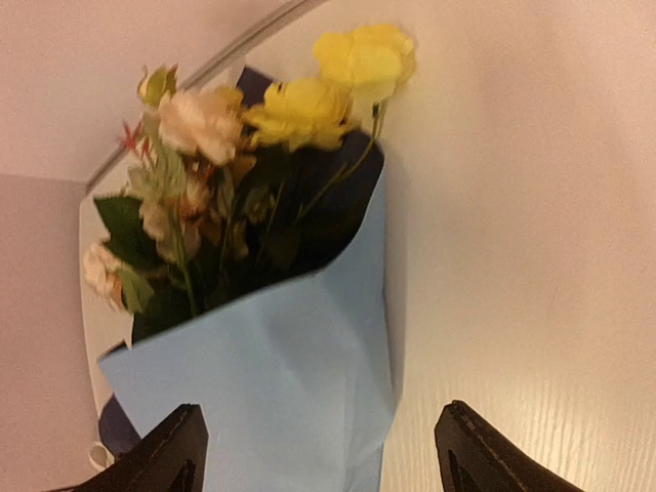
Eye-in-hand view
Prompt: How far does the camera sit from the surface at x=64, y=353? Measure in mm. Return JSON.
Response: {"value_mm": 559}

Prompt: Depth reading at the surface at x=264, y=29? Measure in mm. Return JSON.
Response: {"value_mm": 277}

Prompt: distance camera the surface at x=596, y=450
Measure in mm. Return JSON.
Response: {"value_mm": 114}

Prompt: Along the viewing direction, how far away is the surface at x=409, y=293? Measure in mm. Return JSON.
Response: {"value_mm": 184}

Prompt: The surface at x=74, y=195 — depth? Measure in mm. Return JSON.
Response: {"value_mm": 631}

Prompt: If I'm looking through this camera, how far away is the surface at x=510, y=248? Measure in mm. Return JSON.
Response: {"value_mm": 151}

